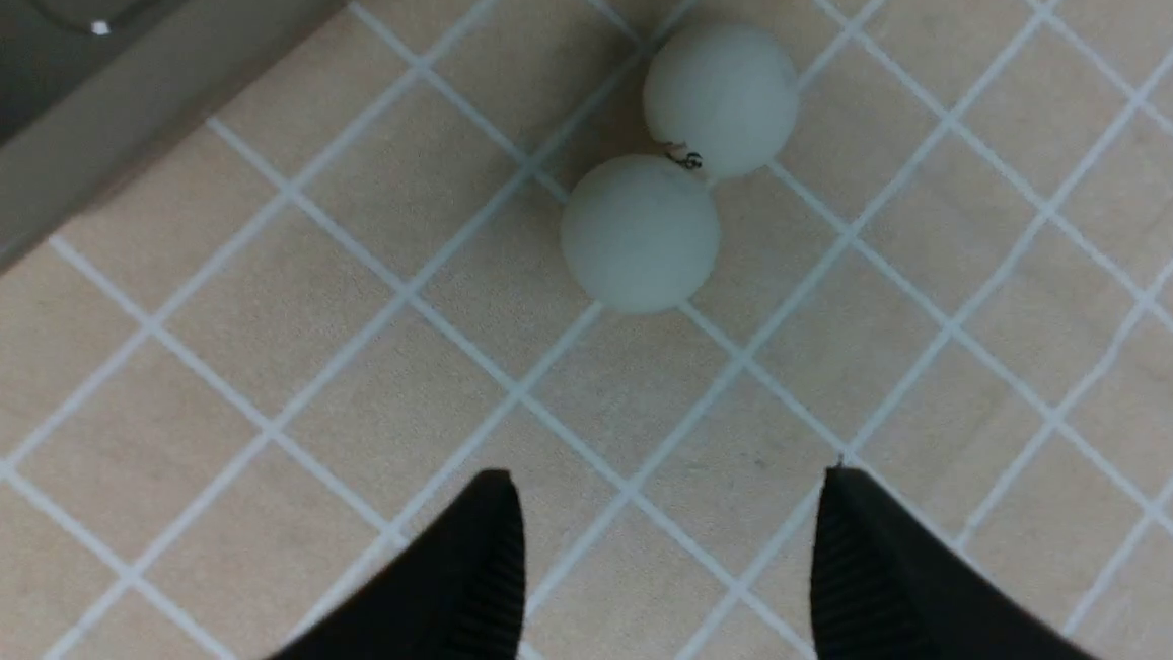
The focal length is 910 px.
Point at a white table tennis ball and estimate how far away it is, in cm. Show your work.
Pixel: (642, 222)
Edges: (561, 234), (719, 234)
Size in pixels = 719 - 561 = 158 px
Physical size ≈ 3.9 cm
Depth = focal length · physical size / size in pixels = 910 · 3.9 / 158 = 22.5 cm
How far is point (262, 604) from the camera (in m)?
0.22
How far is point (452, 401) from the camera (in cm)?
23.4
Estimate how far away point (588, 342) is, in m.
0.24
